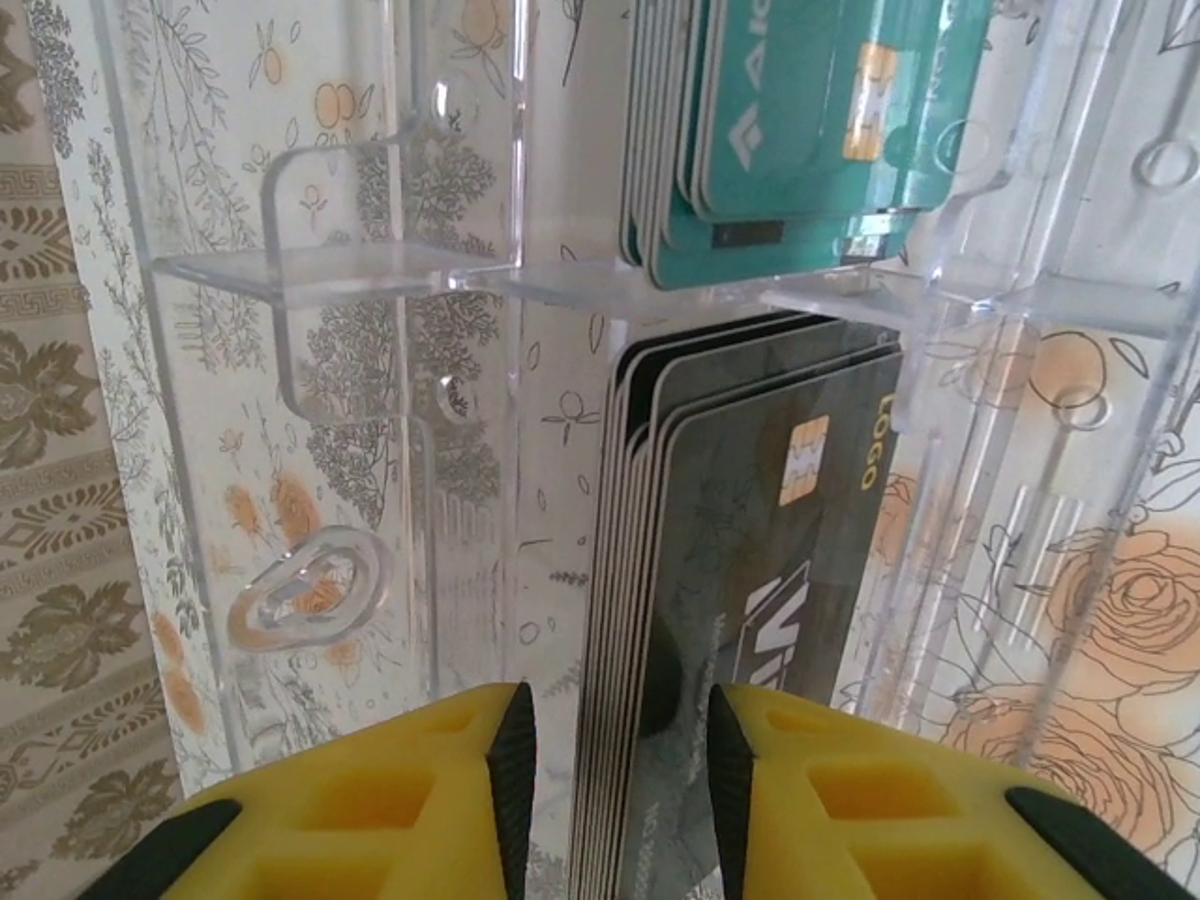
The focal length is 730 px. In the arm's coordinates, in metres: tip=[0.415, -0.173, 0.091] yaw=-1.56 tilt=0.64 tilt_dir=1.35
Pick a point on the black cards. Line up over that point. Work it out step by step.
Black cards: at (750, 563)
Spot straight below the gripper: (620, 718)
Offset right in the picture ≈ 0.011 m
Offset up in the picture ≈ 0.019 m
Picture right, in the arm's axes = (cos(yaw), sin(yaw)) = (cos(-1.56), sin(-1.56)) = (0.011, -1.000)
Picture up, in the arm's axes = (-sin(yaw), cos(yaw)) = (1.000, 0.011)
Move = offset right × picture right + offset up × picture up = 0.011 × (0.011, -1.000) + 0.019 × (1.000, 0.011) = (0.019, -0.011) m
Goal = tip + move = (0.415, -0.173) + (0.019, -0.011) = (0.434, -0.184) m
Length of the move = √(0.019² + (-0.011)²) = 0.022 m
Lined up to begin with (within 0.02 m)? 0.022 ≥ 0.02, so no
